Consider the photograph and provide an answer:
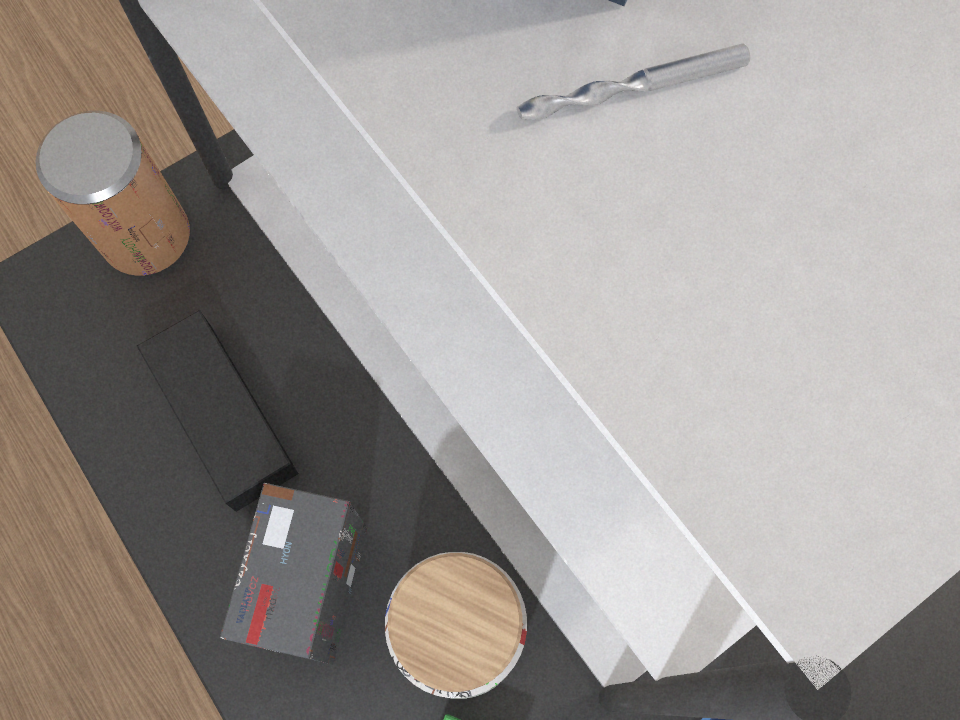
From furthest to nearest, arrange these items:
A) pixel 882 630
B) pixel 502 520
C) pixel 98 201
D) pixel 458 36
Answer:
pixel 502 520
pixel 98 201
pixel 458 36
pixel 882 630

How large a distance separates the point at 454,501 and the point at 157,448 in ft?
0.681

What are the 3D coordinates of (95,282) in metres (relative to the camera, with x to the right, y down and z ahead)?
(-0.278, -0.056, 0.753)

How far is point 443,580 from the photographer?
0.572 metres

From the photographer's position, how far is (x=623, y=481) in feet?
1.589

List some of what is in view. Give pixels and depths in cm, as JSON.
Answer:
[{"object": "box", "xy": [296, 574], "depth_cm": 58.8}, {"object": "can", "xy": [113, 192], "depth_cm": 64.3}]

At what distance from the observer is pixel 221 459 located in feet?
2.224

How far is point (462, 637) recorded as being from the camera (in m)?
0.563

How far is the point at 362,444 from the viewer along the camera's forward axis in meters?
0.715

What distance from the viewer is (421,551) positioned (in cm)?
69.2

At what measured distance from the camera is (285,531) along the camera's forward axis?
1.956ft

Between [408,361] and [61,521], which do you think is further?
[61,521]

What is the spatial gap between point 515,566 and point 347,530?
126 millimetres

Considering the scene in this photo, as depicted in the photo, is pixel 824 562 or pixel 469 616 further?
pixel 469 616

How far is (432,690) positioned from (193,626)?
0.630 ft

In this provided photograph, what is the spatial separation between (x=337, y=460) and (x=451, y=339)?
23.5cm

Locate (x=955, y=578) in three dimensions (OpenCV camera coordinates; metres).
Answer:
(0.313, 0.144, 0.685)

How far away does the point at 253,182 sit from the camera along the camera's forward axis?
770 mm
